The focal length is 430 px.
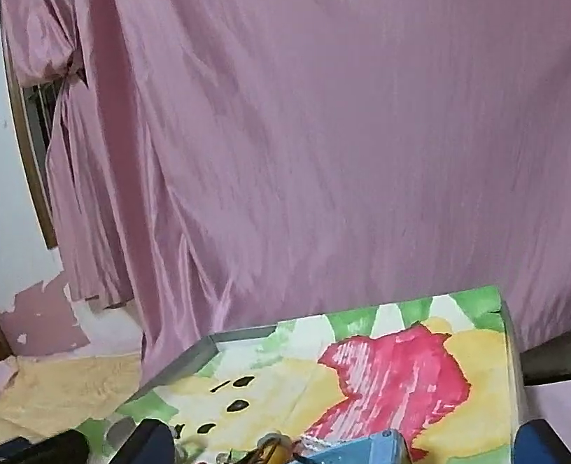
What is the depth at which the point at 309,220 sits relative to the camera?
1.045 metres

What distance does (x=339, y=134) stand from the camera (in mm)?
1007

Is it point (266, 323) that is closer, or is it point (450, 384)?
point (450, 384)

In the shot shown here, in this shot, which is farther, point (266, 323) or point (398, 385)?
point (266, 323)

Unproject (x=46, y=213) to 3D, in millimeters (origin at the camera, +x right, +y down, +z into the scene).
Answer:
(-1067, -120, 1715)

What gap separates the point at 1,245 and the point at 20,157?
545 mm

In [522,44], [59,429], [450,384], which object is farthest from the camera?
[59,429]

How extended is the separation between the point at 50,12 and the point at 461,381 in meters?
1.805

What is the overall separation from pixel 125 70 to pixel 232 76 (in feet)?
1.176

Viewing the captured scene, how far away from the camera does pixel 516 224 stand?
0.886 m

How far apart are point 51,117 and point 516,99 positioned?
5.782 feet

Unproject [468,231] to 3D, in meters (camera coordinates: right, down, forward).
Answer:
(0.418, -0.011, 0.931)

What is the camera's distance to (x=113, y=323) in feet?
5.554

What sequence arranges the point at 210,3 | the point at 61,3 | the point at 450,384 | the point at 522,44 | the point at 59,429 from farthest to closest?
1. the point at 61,3
2. the point at 59,429
3. the point at 210,3
4. the point at 522,44
5. the point at 450,384

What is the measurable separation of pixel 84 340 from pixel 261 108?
1403 mm

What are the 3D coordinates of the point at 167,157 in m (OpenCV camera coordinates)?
(-0.316, -0.204, 1.117)

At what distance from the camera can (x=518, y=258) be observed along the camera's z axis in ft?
2.928

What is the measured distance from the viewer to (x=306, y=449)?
284 mm

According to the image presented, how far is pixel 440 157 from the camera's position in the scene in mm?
933

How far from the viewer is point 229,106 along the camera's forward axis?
1.073 metres

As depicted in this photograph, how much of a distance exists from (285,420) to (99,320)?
1634 millimetres

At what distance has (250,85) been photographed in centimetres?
106.0

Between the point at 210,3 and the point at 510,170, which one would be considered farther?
the point at 210,3
